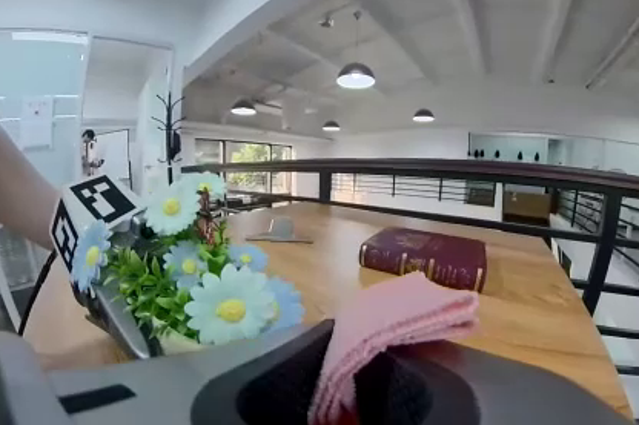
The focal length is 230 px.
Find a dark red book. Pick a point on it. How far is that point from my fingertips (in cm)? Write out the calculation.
Where the fingertips would meet: pixel (331, 317), depth: about 10.7 cm
Dark red book: pixel (424, 255), depth: about 38.3 cm
Forward = object depth - fingertip depth = 38.3 - 10.7 = 27.6 cm
Right of the fingertips: about 14.2 cm
Down from the fingertips: about 2.7 cm
Total distance = sqrt(forward^2 + right^2 + down^2) = sqrt(27.6^2 + 14.2^2 + 2.7^2) = 31.2 cm
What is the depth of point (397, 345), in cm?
7.5
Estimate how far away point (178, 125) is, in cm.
200.1
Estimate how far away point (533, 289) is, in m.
0.330
